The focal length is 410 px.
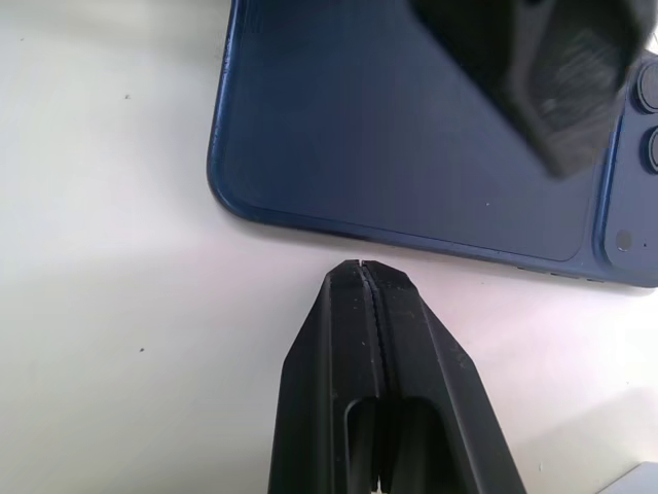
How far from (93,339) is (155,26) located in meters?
0.078

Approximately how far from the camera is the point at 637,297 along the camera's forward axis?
16.3cm

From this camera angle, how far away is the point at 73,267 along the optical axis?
92 mm

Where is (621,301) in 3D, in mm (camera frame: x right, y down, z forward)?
(118, 22, 159)

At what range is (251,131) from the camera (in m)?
0.099

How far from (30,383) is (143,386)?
23mm

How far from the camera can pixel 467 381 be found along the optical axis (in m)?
0.062

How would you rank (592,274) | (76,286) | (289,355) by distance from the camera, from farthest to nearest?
(592,274)
(76,286)
(289,355)

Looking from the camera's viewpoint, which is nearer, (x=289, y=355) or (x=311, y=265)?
(x=289, y=355)

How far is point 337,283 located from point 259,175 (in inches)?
1.46

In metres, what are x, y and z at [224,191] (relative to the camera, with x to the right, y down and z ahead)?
(-0.024, -0.013, 0.097)

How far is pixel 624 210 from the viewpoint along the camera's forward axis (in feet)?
0.500

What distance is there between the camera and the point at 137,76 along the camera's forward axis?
9.9 cm

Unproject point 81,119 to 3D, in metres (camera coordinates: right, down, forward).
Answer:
(-0.057, -0.030, 0.094)

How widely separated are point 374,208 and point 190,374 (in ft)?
0.202

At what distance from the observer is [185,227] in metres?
0.098

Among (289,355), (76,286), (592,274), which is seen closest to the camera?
(289,355)

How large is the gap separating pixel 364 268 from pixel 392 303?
0.63 inches

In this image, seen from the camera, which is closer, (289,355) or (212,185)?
(289,355)

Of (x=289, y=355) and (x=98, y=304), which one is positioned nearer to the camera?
(x=289, y=355)

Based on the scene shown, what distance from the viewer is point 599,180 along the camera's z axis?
14.9 centimetres

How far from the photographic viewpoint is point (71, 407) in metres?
0.087

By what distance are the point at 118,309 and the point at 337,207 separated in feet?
0.189
